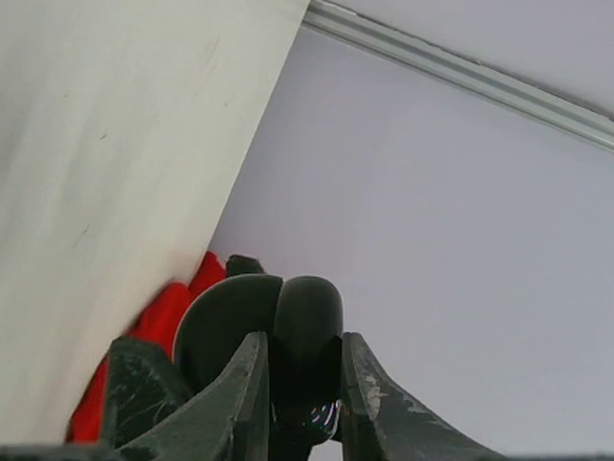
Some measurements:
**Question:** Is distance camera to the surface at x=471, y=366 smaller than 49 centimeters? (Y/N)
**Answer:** N.

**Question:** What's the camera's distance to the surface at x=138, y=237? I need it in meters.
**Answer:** About 0.410 meters.

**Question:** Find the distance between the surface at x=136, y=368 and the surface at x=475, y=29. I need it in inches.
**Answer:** Around 26.0 inches, point to point.

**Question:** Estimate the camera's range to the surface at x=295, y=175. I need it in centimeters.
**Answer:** About 75.5 centimeters from the camera.

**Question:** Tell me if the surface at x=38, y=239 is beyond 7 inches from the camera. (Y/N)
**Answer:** Y.

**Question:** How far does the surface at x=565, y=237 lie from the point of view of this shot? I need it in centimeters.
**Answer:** Estimated at 74.1 centimeters.

